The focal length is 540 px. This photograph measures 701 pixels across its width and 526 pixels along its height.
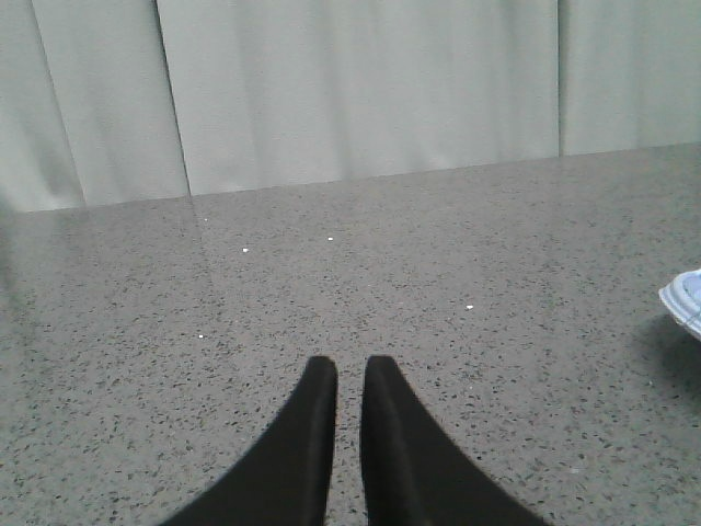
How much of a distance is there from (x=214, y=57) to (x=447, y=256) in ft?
1.141

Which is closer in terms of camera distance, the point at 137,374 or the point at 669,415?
the point at 669,415

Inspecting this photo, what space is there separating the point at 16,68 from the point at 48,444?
0.467 metres

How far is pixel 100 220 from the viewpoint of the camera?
0.581 m

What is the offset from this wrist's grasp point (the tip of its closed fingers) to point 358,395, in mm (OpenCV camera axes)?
(4, 43, 150)

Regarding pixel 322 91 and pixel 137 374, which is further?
pixel 322 91

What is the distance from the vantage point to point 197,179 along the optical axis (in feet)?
2.065

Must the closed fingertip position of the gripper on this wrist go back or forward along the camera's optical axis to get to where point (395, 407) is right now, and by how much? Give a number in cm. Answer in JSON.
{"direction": "back", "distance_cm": 2.6}

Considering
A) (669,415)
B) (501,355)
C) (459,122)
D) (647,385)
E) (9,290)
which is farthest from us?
(459,122)

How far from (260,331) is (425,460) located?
267mm

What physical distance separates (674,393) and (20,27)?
641 millimetres

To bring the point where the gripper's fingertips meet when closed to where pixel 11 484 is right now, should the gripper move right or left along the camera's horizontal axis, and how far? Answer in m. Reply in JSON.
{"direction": "left", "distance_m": 0.145}

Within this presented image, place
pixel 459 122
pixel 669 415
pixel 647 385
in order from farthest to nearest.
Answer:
pixel 459 122 → pixel 647 385 → pixel 669 415

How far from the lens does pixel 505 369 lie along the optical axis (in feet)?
0.897

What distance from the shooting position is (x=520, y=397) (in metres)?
0.253

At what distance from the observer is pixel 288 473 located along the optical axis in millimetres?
71

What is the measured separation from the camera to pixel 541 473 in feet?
0.692

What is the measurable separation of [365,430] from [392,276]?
0.285 meters

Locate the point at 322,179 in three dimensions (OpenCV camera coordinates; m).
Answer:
(-0.034, -0.073, 0.635)

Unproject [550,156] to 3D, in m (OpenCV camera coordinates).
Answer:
(0.235, -0.100, 0.639)

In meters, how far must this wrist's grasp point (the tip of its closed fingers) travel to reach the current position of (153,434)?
0.175

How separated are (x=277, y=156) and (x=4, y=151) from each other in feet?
0.969

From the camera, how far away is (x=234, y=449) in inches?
9.40

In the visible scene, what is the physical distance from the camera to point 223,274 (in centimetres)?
42.0

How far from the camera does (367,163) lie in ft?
2.061

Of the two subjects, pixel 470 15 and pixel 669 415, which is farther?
pixel 470 15

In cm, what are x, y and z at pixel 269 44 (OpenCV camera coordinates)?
(-8.7, -21.0, 57.9)
